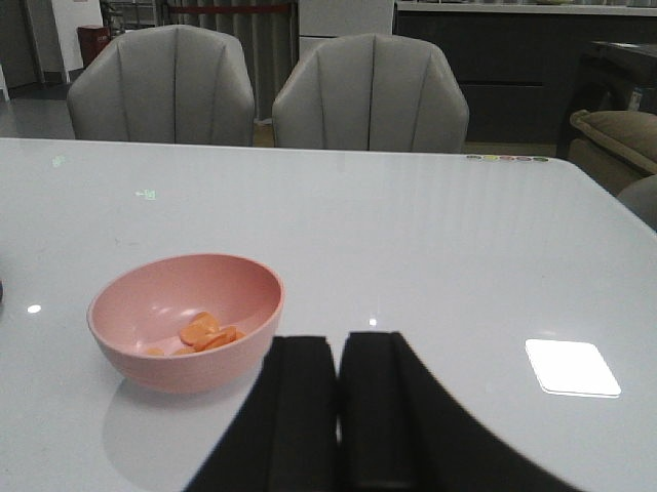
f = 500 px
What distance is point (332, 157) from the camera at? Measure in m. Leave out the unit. 0.873
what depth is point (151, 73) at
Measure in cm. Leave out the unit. 134.8
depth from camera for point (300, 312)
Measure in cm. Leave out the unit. 45.2
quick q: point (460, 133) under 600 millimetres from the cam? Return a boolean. False
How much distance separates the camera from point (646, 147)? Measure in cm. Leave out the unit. 127.7
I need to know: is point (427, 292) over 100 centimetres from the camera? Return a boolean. False
